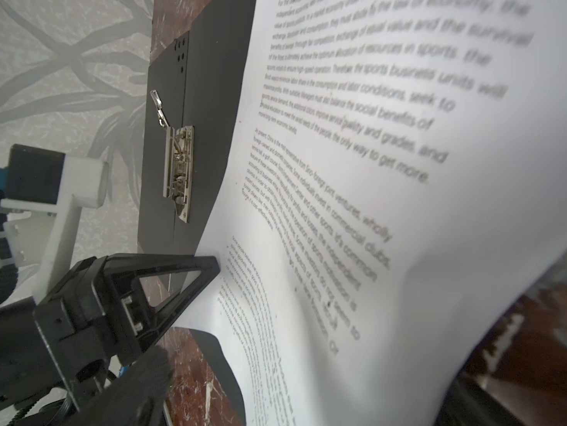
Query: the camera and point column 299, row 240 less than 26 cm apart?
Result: Yes.
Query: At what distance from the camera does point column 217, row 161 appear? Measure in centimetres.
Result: 23.7 cm.
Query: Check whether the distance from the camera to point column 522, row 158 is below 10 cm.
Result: Yes.
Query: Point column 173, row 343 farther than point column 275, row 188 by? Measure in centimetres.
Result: 17.9 cm.
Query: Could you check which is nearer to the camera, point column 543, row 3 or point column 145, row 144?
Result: Point column 543, row 3.
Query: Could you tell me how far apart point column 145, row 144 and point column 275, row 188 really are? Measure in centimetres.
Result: 42.6 cm.
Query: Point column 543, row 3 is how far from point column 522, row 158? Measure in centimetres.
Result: 3.6 cm.
